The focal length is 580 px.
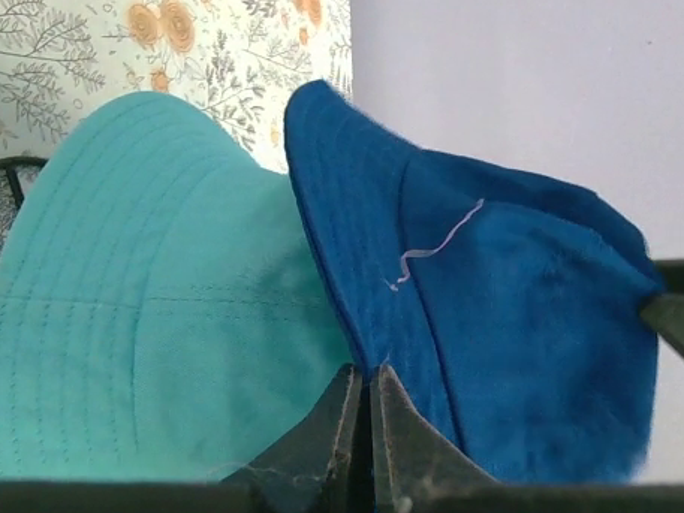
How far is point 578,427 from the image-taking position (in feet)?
0.723

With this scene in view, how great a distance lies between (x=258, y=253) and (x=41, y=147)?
0.693 ft

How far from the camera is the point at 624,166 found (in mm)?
740

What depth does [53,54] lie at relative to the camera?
1.183 ft

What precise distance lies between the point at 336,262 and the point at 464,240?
0.069 m

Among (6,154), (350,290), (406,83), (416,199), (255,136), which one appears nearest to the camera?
(350,290)

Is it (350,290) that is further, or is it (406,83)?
(406,83)

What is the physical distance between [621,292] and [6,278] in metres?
0.238

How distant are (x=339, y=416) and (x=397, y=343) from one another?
72 millimetres

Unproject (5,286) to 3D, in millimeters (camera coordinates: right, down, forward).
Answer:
(-111, 10, 197)

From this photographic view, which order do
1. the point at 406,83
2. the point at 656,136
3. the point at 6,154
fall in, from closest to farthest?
the point at 6,154
the point at 656,136
the point at 406,83

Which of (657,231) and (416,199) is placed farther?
(657,231)

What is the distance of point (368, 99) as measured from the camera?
2.831 feet

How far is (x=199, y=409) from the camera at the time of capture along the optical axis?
0.635ft

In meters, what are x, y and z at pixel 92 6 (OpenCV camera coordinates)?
(-0.158, -0.158, 0.390)

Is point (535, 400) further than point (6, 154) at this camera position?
No

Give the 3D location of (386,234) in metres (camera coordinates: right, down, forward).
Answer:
(0.015, -0.007, 0.195)

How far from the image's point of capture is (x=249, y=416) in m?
0.188

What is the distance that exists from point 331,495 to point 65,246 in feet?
0.556

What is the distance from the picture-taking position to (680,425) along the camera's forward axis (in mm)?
735

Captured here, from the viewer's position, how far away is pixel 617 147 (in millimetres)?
743

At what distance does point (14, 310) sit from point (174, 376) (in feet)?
0.182

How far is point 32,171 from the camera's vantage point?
0.342 m
